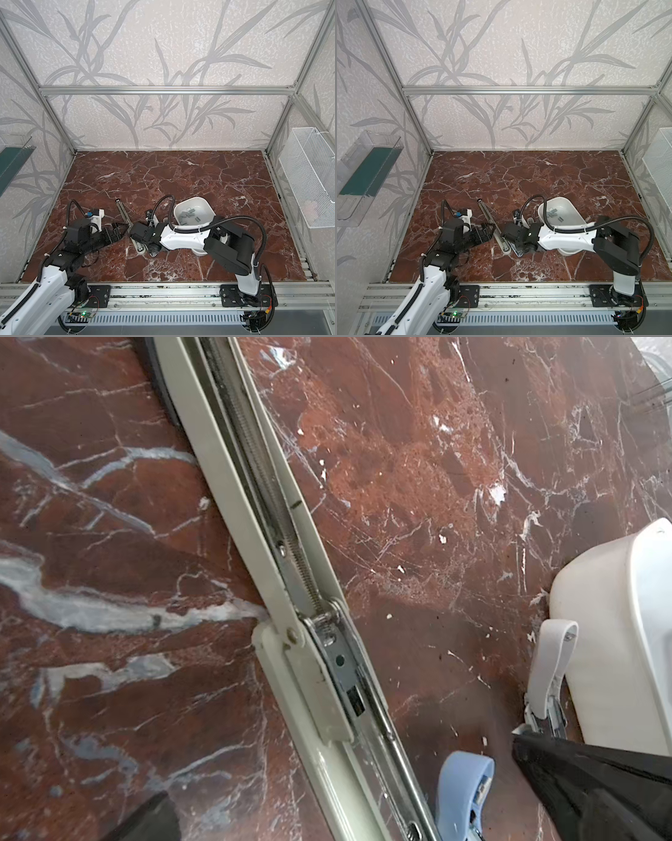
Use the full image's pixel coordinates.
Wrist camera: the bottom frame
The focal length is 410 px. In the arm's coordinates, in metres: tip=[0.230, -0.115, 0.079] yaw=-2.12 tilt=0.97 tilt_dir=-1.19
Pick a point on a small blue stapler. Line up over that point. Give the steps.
Small blue stapler: pixel (463, 787)
Where the gripper would land: (241, 776)
Error right in the picture ~ 0.077 m
Error up in the picture ~ -0.008 m
Picture right, in the arm's axes = (cos(yaw), sin(yaw)) = (cos(-2.12), sin(-2.12)) = (-0.522, -0.853)
Picture up, in the arm's axes = (-sin(yaw), cos(yaw)) = (0.853, -0.522)
Move = error right * picture right + error up * picture up = 0.077 * (-0.522, -0.853) + (-0.008) * (0.853, -0.522) = (-0.047, -0.062) m
Goal = tip + move = (0.230, -0.115) + (-0.047, -0.062) = (0.183, -0.177) m
Length of the move = sqrt((-0.047)**2 + (-0.062)**2) = 0.078 m
Lined up before the move (within 0.02 m)? 0.078 >= 0.02, so no
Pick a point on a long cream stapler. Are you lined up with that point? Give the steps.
Long cream stapler: pixel (252, 474)
Where the gripper would land: (241, 776)
Error right in the picture ~ -0.016 m (as if seen from straight overhead; perspective puts the point's pixel right of the landing spot)
Error up in the picture ~ 0.095 m
Picture right, in the arm's axes = (cos(yaw), sin(yaw)) = (cos(-2.12), sin(-2.12)) = (-0.522, -0.853)
Picture up, in the arm's axes = (-sin(yaw), cos(yaw)) = (0.853, -0.522)
Move = error right * picture right + error up * picture up = -0.016 * (-0.522, -0.853) + 0.095 * (0.853, -0.522) = (0.089, -0.036) m
Goal = tip + move = (0.230, -0.115) + (0.089, -0.036) = (0.319, -0.151) m
Length of the move = sqrt(0.089**2 + (-0.036)**2) = 0.096 m
Lined up (within 0.02 m)? 0.096 >= 0.02, so no
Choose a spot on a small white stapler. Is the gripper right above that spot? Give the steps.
Small white stapler: pixel (552, 655)
Where the gripper would land: (241, 776)
Error right in the picture ~ 0.174 m
Error up in the picture ~ 0.048 m
Picture right, in the arm's axes = (cos(yaw), sin(yaw)) = (cos(-2.12), sin(-2.12)) = (-0.522, -0.853)
Picture up, in the arm's axes = (-sin(yaw), cos(yaw)) = (0.853, -0.522)
Move = error right * picture right + error up * picture up = 0.174 * (-0.522, -0.853) + 0.048 * (0.853, -0.522) = (-0.050, -0.173) m
Goal = tip + move = (0.230, -0.115) + (-0.050, -0.173) = (0.180, -0.288) m
Length of the move = sqrt((-0.050)**2 + (-0.173)**2) = 0.180 m
Lined up (within 0.02 m)? 0.180 >= 0.02, so no
